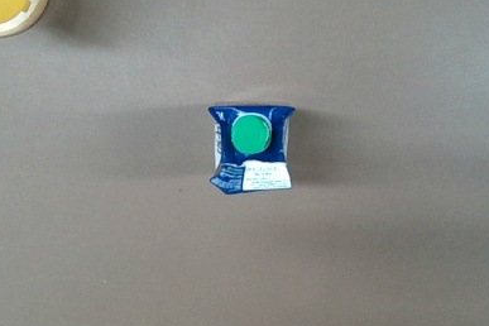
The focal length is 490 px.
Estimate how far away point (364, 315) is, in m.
0.621
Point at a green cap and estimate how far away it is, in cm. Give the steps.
Location: (252, 129)
Endpoints: (231, 134), (271, 134)
Size in pixels = 271 - 231 = 40 px
True size ~ 3.1 cm
Distance = focal length * true size / size in pixels = 490 * 3.1 / 40 = 38.0 cm
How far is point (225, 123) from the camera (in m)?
0.402
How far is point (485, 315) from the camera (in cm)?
61.5
